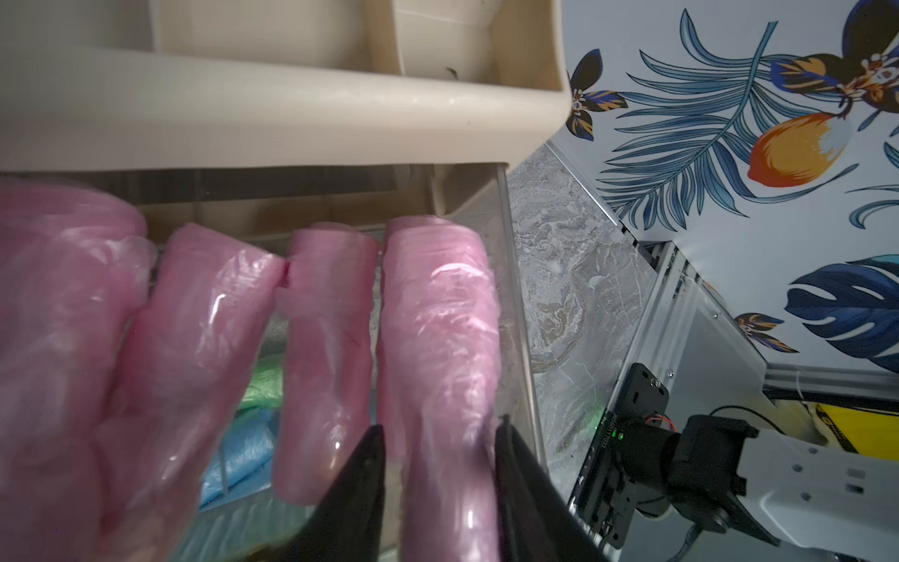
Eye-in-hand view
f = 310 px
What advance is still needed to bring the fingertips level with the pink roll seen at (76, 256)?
16 millimetres.
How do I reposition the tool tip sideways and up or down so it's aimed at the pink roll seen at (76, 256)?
Left 101 millimetres; up 51 millimetres.
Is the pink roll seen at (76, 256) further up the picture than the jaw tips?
Yes.
